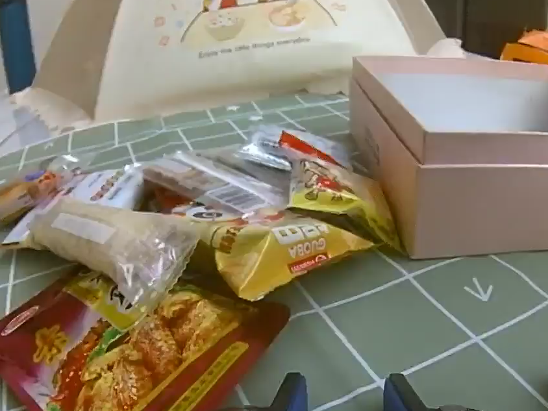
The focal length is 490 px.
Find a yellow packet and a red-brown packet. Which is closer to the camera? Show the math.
Yellow packet: pixel (321, 188), depth ≈ 23.0 cm
Red-brown packet: pixel (80, 358), depth ≈ 16.4 cm
Depths: 16.4 < 23.0
Closer: red-brown packet
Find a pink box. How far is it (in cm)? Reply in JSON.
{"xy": [480, 150], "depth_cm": 21.4}
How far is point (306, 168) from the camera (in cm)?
24.0
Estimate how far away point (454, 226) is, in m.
0.234
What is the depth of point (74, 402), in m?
0.154
